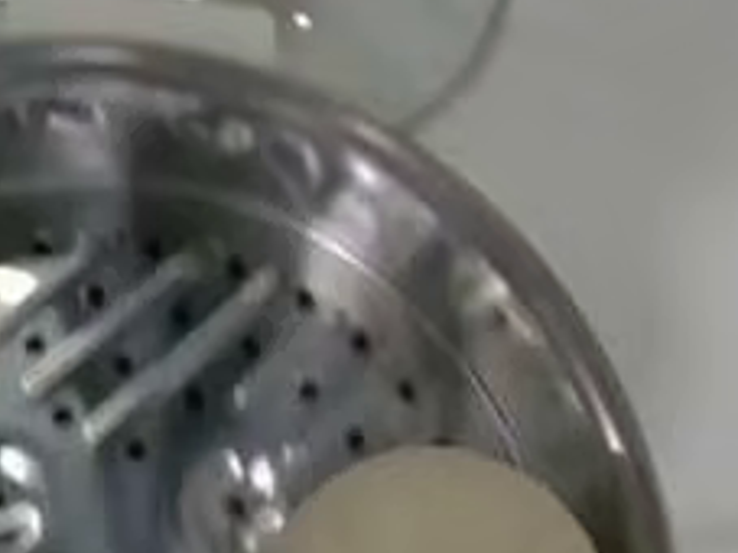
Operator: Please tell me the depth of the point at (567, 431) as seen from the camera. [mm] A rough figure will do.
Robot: Somewhere near 286mm.
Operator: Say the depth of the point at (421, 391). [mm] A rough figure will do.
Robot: It's 350mm away.
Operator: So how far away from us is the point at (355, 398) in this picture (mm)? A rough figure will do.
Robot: It's about 346mm away.
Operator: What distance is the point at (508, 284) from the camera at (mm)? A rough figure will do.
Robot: Roughly 292mm.
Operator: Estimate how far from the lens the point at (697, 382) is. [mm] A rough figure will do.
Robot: Looks like 541mm.
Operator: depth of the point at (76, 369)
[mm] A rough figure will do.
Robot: 334mm from the camera.
